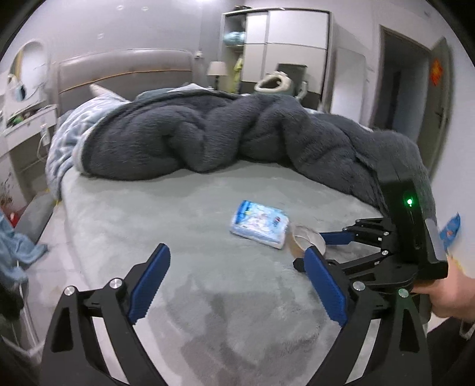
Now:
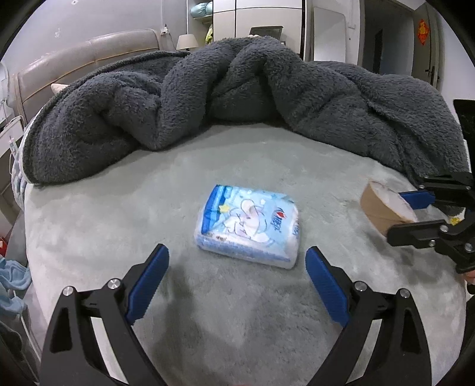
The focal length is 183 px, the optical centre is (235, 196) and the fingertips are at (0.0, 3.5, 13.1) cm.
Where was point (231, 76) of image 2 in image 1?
[258, 127]
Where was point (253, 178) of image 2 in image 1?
[264, 200]
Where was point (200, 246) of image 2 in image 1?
[232, 231]
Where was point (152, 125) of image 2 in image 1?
[199, 154]
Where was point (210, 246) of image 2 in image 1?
[238, 230]
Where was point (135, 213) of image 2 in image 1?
[188, 210]
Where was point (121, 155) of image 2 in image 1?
[171, 170]
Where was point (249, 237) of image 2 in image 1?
[260, 228]
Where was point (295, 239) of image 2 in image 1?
[284, 233]
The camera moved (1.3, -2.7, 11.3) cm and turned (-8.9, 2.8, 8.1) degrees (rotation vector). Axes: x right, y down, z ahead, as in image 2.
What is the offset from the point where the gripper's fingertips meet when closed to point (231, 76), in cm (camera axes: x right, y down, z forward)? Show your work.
Same point in image 1: (258, 127)
Lens distortion: too large to triangulate
Estimated depth ~ 23.3 cm
Right of the camera ~ -0.7 cm
Down from the camera ~ -18.1 cm
From the fingertips = (right, down, depth) - fingertips = (-0.7, -18.1, 23.3) - (0.0, 3.5, 13.1) = (-0.7, -21.6, 10.2) cm
Between the fingers? no
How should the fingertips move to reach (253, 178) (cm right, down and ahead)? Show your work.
Same point in image 1: (264, 200)
Lens distortion: too large to triangulate
Estimated depth ~ 19.5 cm
Right of the camera = (x - centre x) * depth / focal length = (253 - 235) * 19.5 / 183 = 1.9 cm
Down from the camera = (y - centre y) * depth / focal length = (178 - 196) * 19.5 / 183 = -1.9 cm
From the fingertips = (right, down, depth) - fingertips = (1.9, -1.9, 19.5) - (0.0, 3.5, 13.1) = (1.9, -5.4, 6.4) cm
Between the fingers? no
